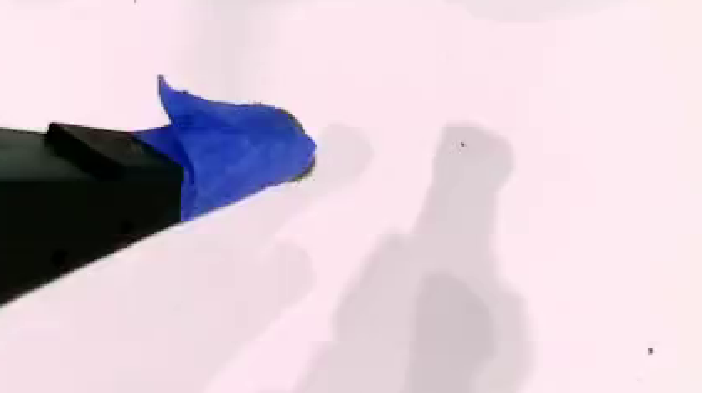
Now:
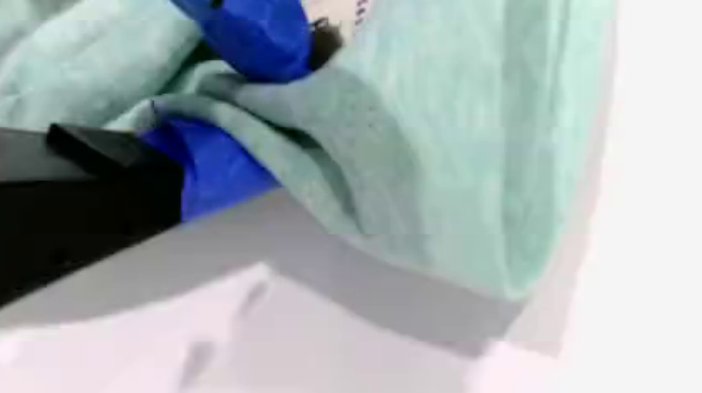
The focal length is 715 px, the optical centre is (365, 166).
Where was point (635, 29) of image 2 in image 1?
out of view
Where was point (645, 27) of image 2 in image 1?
out of view
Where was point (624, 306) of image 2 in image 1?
out of view
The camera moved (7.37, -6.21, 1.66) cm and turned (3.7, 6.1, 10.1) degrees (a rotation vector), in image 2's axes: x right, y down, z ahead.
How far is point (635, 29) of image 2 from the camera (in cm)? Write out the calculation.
Same point in image 1: out of view, so can't triangulate
Estimated depth ≈ 12.9 cm
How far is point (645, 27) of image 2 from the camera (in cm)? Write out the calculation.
Same point in image 1: out of view, so can't triangulate
Estimated depth ≈ 12.8 cm
